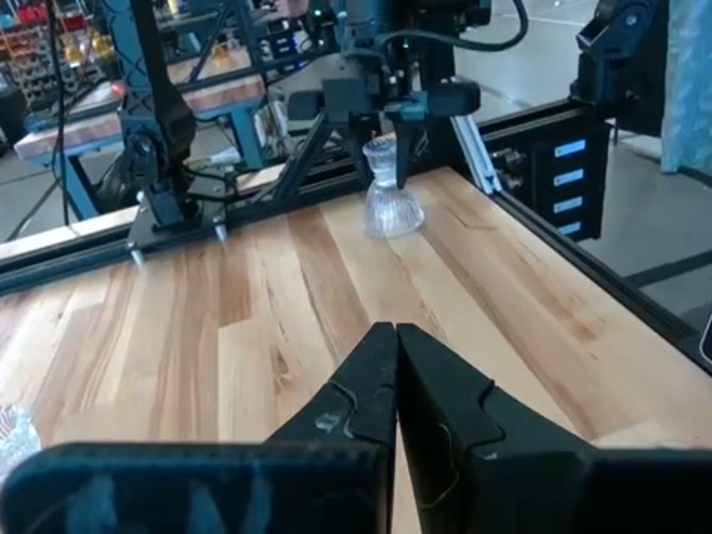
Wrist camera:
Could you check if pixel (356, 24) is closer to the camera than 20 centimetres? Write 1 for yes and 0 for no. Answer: 0
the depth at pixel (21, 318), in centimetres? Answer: 54.2 centimetres from the camera.
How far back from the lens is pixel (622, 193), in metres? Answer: 2.152 metres or so.
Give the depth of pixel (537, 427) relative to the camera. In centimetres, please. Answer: 6.2 centimetres.
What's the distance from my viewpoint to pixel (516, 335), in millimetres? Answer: 367 millimetres from the camera.
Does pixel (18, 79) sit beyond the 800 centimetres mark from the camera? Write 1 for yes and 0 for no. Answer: 0
